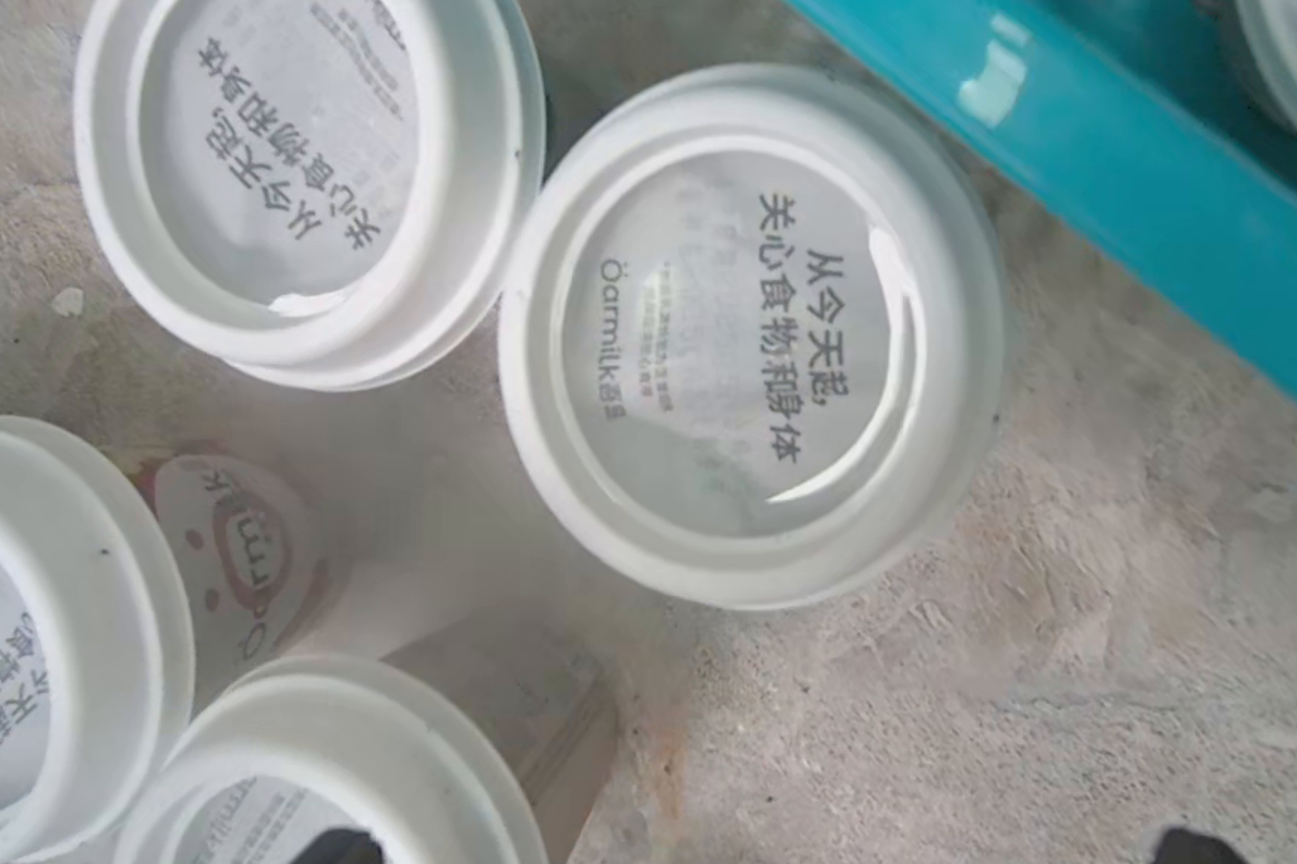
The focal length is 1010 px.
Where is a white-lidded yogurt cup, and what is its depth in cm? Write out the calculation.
Position in the image: (752, 327)
Endpoints: (500, 337), (1008, 337)
Size in pixels = 1008 − 500 = 508 px
Actual size ≈ 6.9 cm
Distance = focal length × actual size / size in pixels = 1010 × 6.9 / 508 = 13.7 cm
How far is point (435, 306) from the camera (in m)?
0.15
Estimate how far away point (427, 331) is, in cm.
15.3
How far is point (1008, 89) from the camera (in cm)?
9.6
